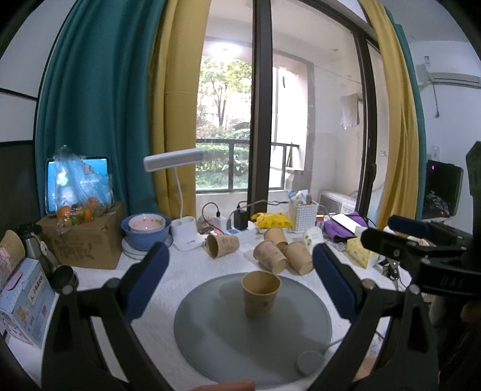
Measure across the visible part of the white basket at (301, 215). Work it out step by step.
Real size ≈ 11.1 cm
Edge pixels: (288, 217), (316, 216)
Size in the image = √((316 - 288)² + (217 - 216)²) = 28 px
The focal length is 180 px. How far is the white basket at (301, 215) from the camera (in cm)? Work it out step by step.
Distance from the camera = focal length · real size / size in the image = 180 · 11.1 / 28 = 71.4 cm
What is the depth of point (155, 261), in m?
0.090
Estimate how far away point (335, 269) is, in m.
0.081
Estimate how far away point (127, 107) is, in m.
0.448
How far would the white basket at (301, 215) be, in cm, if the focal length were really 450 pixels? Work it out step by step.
Distance from the camera = focal length · real size / size in the image = 450 · 11.1 / 28 = 178.4 cm
